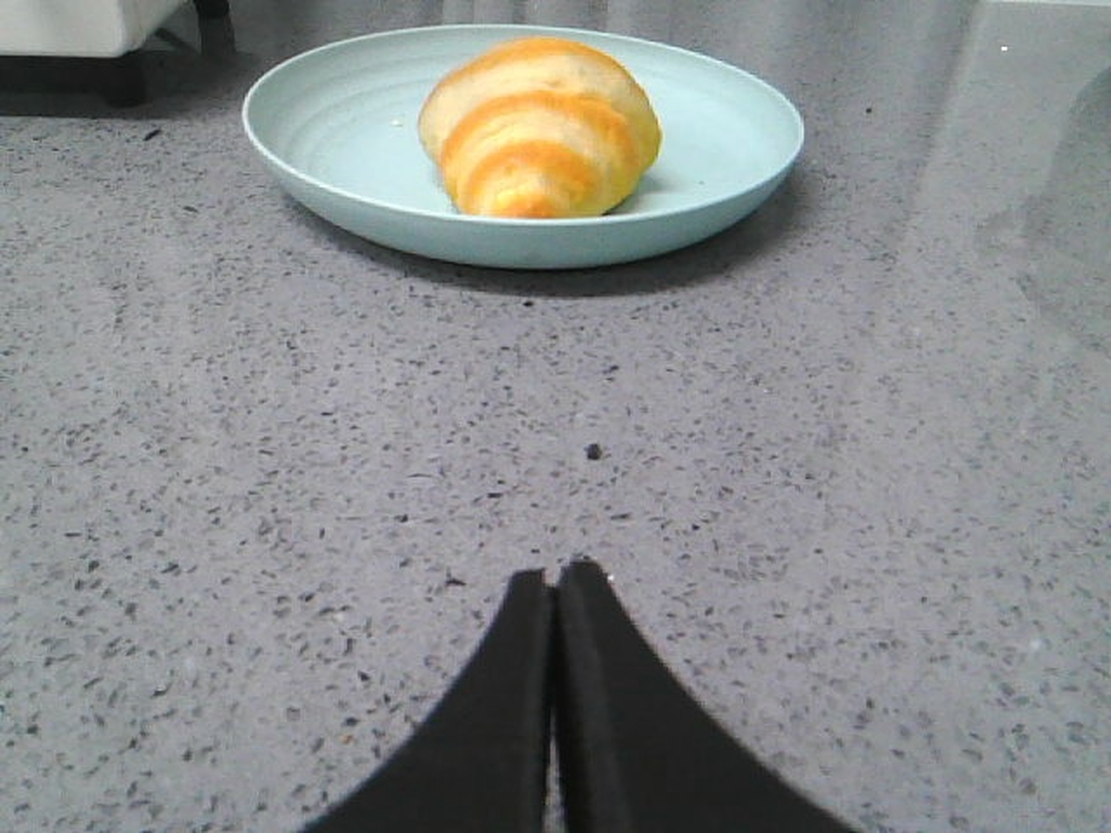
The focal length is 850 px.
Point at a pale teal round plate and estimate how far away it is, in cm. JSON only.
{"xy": [330, 120], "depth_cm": 35.2}
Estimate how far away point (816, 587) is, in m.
0.175
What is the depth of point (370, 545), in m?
0.178
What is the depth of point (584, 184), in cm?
27.1
